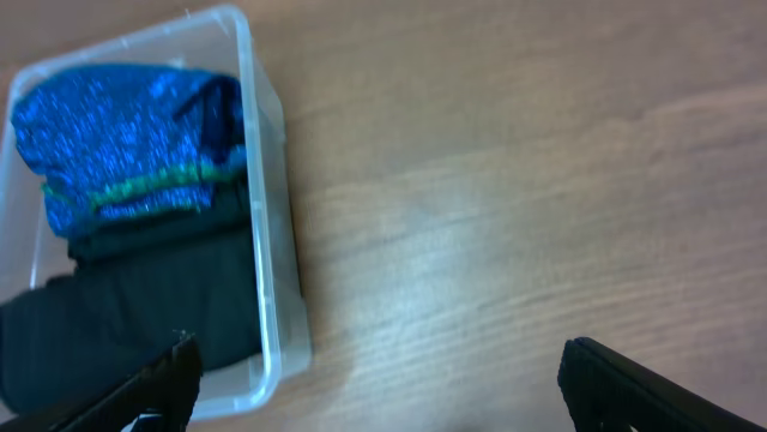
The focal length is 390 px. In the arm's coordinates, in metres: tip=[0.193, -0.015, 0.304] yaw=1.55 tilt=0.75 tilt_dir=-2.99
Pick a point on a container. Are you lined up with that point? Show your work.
Container: pixel (204, 41)
Spot straight below the gripper: (430, 342)
Offset right in the image ≈ -0.234 m
Offset up in the image ≈ 0.311 m
Image right, in the arm's axes = (cos(yaw), sin(yaw)) = (cos(1.55), sin(1.55)) = (0.021, 1.000)
Image up, in the arm's axes = (-sin(yaw), cos(yaw)) = (-1.000, 0.021)
Move = offset right × image right + offset up × image up = -0.234 × (0.021, 1.000) + 0.311 × (-1.000, 0.021) = (-0.316, -0.227) m
Goal = tip + move = (0.193, -0.015) + (-0.316, -0.227) = (-0.123, -0.242) m
Distance to move = √((-0.316)² + (-0.227)²) = 0.389 m
Lined up (within 0.02 m)? 0.389 ≥ 0.02, so no
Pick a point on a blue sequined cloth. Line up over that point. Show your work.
Blue sequined cloth: pixel (128, 127)
Spot straight below the gripper: (430, 342)
Offset right in the image ≈ -0.261 m
Offset up in the image ≈ 0.183 m
Image right, in the arm's axes = (cos(yaw), sin(yaw)) = (cos(1.55), sin(1.55)) = (0.021, 1.000)
Image up, in the arm's axes = (-sin(yaw), cos(yaw)) = (-1.000, 0.021)
Move = offset right × image right + offset up × image up = -0.261 × (0.021, 1.000) + 0.183 × (-1.000, 0.021) = (-0.188, -0.257) m
Goal = tip + move = (0.193, -0.015) + (-0.188, -0.257) = (0.005, -0.272) m
Distance to move = √((-0.188)² + (-0.257)²) = 0.318 m
Lined up before the move (within 0.02 m)? 0.318 ≥ 0.02, so no
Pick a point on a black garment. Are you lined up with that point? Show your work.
Black garment: pixel (84, 324)
Spot straight below the gripper: (430, 342)
Offset right in the image ≈ -0.291 m
Offset up in the image ≈ 0.011 m
Image right, in the arm's axes = (cos(yaw), sin(yaw)) = (cos(1.55), sin(1.55)) = (0.021, 1.000)
Image up, in the arm's axes = (-sin(yaw), cos(yaw)) = (-1.000, 0.021)
Move = offset right × image right + offset up × image up = -0.291 × (0.021, 1.000) + 0.011 × (-1.000, 0.021) = (-0.017, -0.291) m
Goal = tip + move = (0.193, -0.015) + (-0.017, -0.291) = (0.176, -0.306) m
Distance to move = √((-0.017)² + (-0.291)²) = 0.291 m
Lined up (within 0.02 m)? 0.291 ≥ 0.02, so no
